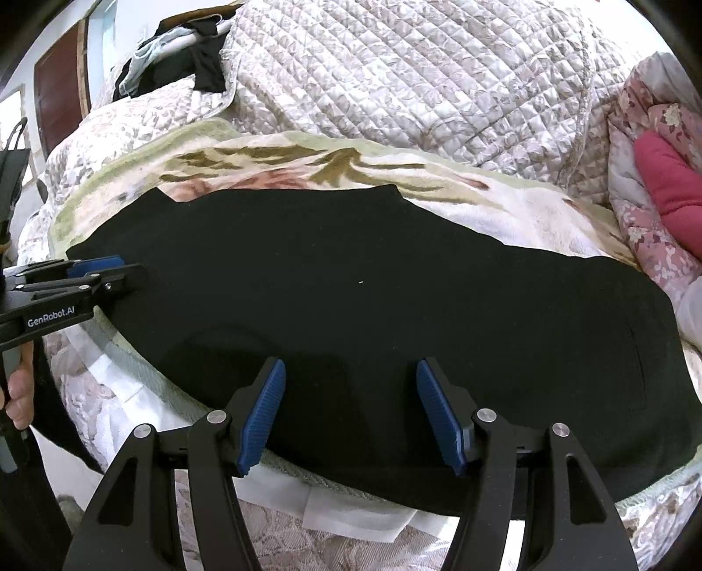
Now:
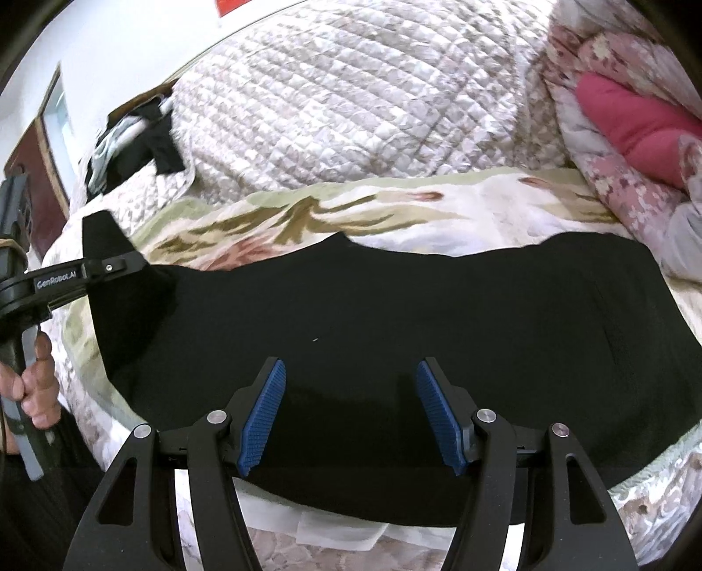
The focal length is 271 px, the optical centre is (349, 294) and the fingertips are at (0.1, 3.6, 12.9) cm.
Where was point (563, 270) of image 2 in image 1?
[603, 289]
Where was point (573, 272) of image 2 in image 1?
[611, 294]
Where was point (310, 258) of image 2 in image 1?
[355, 201]
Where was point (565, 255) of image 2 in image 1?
[604, 276]
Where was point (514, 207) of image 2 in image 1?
[558, 221]
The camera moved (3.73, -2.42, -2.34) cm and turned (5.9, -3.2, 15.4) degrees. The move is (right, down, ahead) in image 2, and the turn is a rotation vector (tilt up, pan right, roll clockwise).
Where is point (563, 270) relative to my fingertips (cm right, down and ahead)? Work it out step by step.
In image 1: (603, 289)
Lens distortion: too large to triangulate
Depth by eye ≈ 14.6 cm
Right of the camera ≈ 15.1 cm
Down from the camera ≈ -1.7 cm
Offset = (right, down, depth) − fingertips = (15.1, -1.7, 14.6) − (0.1, 3.6, 12.9) = (15.0, -5.3, 1.7) cm
Between the fingers? no
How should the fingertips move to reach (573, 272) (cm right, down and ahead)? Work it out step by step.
In image 1: (611, 294)
Lens distortion: too large to triangulate
Depth by eye ≈ 14.0 cm
Right of the camera ≈ 15.6 cm
Down from the camera ≈ -1.5 cm
Offset = (right, down, depth) − fingertips = (15.6, -1.5, 14.0) − (0.1, 3.6, 12.9) = (15.5, -5.1, 1.1) cm
Between the fingers? no
